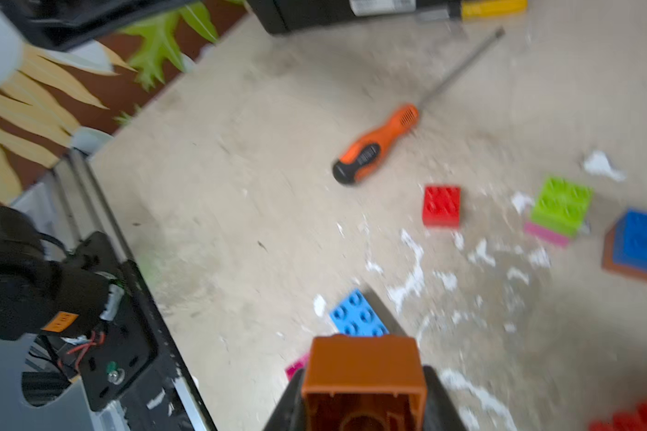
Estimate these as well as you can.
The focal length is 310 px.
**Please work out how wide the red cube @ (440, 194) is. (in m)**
0.031 m

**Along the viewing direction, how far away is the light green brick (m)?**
0.228 m

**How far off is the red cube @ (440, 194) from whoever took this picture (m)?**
0.279 m

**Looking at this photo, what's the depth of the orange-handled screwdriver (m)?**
0.308 m

